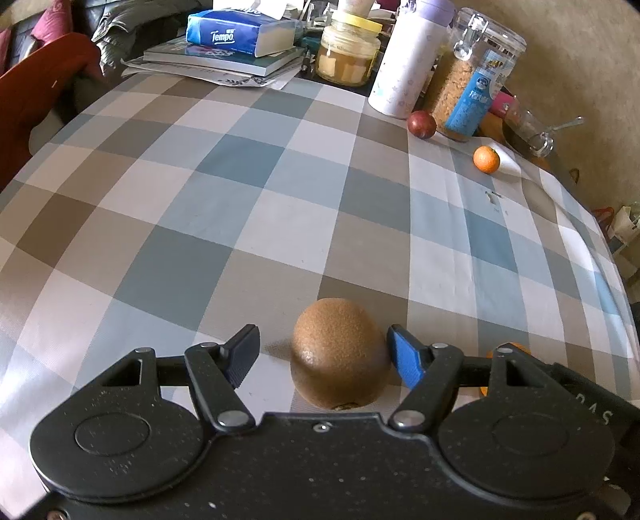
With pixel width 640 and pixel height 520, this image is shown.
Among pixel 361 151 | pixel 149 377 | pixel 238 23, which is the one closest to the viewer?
pixel 149 377

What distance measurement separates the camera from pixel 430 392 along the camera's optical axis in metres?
0.069

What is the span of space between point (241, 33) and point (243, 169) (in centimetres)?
26.9

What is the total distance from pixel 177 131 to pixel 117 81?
1.059ft

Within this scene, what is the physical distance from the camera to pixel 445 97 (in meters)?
0.329

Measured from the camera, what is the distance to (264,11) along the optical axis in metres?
0.332

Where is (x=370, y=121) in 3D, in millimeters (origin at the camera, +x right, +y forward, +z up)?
(59, 338, 174)

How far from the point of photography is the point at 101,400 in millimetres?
54

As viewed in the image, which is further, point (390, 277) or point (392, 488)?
point (390, 277)

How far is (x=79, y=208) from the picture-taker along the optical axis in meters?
0.180

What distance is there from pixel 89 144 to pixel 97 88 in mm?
218

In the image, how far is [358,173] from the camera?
0.269 metres

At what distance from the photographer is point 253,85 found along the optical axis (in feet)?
1.056

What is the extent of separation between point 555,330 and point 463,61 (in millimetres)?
326

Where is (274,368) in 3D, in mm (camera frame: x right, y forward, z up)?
(-27, 157, -60)

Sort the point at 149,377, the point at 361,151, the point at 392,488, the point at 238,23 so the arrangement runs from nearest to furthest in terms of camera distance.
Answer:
the point at 392,488 < the point at 149,377 < the point at 361,151 < the point at 238,23

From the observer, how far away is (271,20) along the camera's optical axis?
12.84 inches

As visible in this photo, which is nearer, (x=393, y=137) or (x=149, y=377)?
(x=149, y=377)

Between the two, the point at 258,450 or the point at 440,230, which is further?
the point at 440,230

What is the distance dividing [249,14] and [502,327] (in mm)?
515

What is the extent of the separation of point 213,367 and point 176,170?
20.1 centimetres

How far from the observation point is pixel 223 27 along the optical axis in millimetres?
327

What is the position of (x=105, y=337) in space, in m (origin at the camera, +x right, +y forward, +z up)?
(-0.130, 0.139, -0.046)
